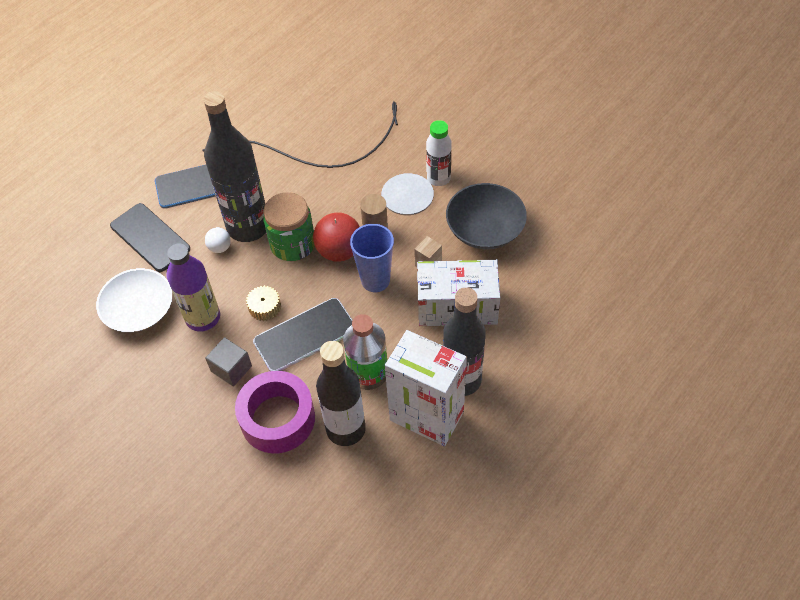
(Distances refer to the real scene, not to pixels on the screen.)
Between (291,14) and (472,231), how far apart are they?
66.0 cm

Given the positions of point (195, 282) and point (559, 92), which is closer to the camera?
point (195, 282)

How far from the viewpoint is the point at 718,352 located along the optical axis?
4.846ft

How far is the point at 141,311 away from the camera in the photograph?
1547 millimetres

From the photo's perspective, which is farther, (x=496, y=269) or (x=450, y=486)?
(x=496, y=269)

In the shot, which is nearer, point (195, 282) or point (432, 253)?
point (195, 282)

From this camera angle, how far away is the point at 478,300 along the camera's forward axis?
4.782ft

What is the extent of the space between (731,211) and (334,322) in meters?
0.705

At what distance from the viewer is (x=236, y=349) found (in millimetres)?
1454

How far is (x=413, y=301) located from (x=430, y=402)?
276 millimetres

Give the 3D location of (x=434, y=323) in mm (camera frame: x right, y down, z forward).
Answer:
(55, 37, 1513)

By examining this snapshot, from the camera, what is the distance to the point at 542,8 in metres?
1.921

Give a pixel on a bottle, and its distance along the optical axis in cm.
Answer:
(467,336), 131.9 cm

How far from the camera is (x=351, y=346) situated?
1376 millimetres

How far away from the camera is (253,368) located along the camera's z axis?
1488 mm

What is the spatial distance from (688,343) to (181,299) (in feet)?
2.585

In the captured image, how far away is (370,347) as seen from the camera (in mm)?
1372

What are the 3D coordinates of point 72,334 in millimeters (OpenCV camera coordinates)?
(-527, 56, 1532)
